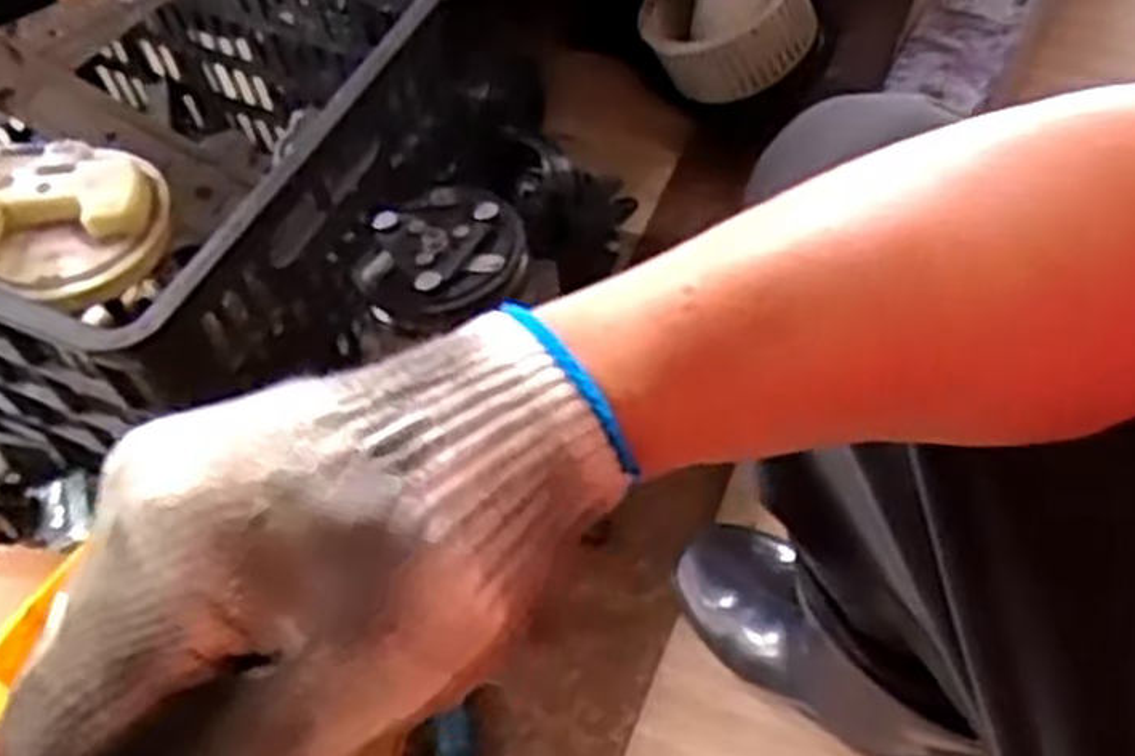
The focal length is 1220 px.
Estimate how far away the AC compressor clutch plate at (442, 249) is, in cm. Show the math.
Opposite edges: (357, 258), (531, 258)
True span ~ 11.6 cm
Apparent span = 531 - 357 = 174 px
Distance = focal length * true span / apparent span = 1220 * 11.6 / 174 = 81.3 cm
